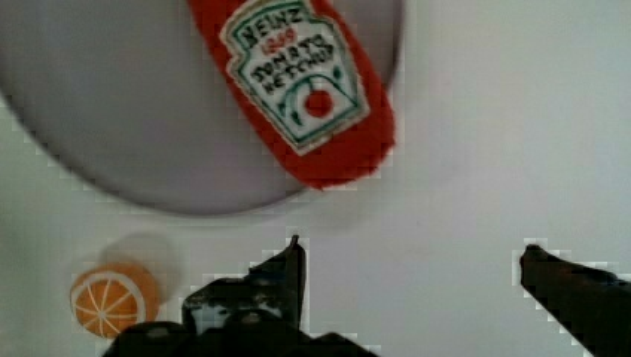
Compute the depth of the point at <292, 211> in camera coordinates. [centimetres] Return JSON.
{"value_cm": 28.1}
How much is the distance from the point at <555, 292> to the point at <377, 284>? [centimetres] Return JSON.
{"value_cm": 14.0}
If I'm looking through this camera, how far away is the point at <451, 246>? [centimetres] Return JSON.
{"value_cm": 27.4}
Who's farther from the camera here, the point at <407, 87> or the point at <555, 292>? Return JSON.
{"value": "point at <407, 87>"}
Determine whether the point at <561, 252> is located at a distance greater than 10 cm from the camera. Return JSON.
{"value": true}
Quick one: depth of the point at <177, 216>? [centimetres] Return JSON.
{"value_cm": 28.0}
How far apart, point to point, are the point at <451, 246> and the point at <561, 252>? [centimetres] Return JSON.
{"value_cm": 6.5}
